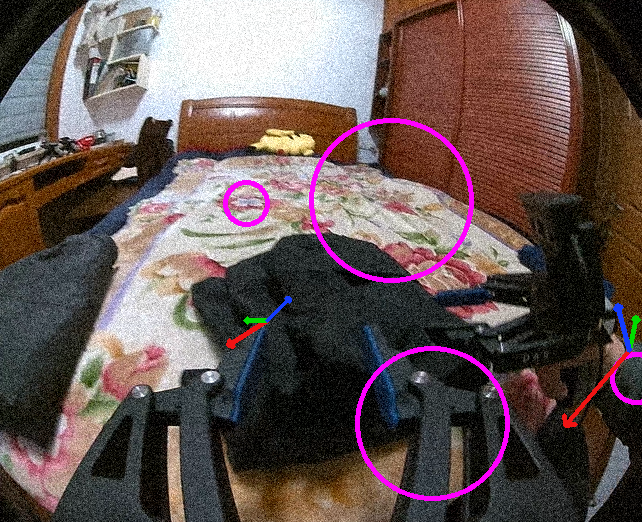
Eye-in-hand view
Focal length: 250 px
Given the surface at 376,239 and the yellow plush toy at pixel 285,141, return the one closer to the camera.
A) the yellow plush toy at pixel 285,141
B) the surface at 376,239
B) the surface at 376,239
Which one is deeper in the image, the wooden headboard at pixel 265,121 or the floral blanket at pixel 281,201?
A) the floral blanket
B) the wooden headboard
B) the wooden headboard
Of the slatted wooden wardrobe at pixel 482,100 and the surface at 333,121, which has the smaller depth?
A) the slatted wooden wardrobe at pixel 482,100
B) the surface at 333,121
A) the slatted wooden wardrobe at pixel 482,100
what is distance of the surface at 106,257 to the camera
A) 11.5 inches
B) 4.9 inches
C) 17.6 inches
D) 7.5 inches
A) 11.5 inches
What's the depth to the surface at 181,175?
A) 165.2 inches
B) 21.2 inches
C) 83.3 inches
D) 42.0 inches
D) 42.0 inches
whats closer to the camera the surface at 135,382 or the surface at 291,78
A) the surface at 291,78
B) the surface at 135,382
B) the surface at 135,382
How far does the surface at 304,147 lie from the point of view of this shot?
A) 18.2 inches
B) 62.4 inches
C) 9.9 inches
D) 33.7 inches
B) 62.4 inches
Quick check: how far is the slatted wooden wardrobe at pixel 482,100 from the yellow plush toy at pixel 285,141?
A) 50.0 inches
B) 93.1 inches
A) 50.0 inches
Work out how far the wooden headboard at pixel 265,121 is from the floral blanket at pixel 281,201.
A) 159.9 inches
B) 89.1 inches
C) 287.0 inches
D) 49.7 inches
D) 49.7 inches
